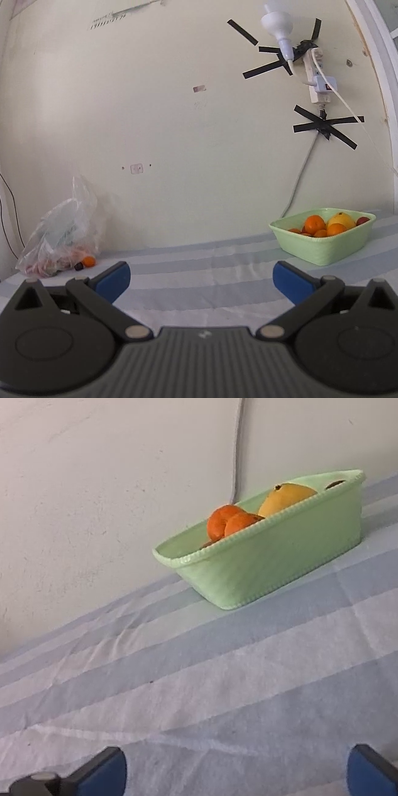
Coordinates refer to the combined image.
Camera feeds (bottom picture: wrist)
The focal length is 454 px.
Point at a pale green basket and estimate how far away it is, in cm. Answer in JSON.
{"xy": [276, 562], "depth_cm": 32.2}
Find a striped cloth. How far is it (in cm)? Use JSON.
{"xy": [367, 671], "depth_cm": 20.1}
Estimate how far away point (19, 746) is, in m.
0.298
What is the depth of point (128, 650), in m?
0.363
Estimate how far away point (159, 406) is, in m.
0.488
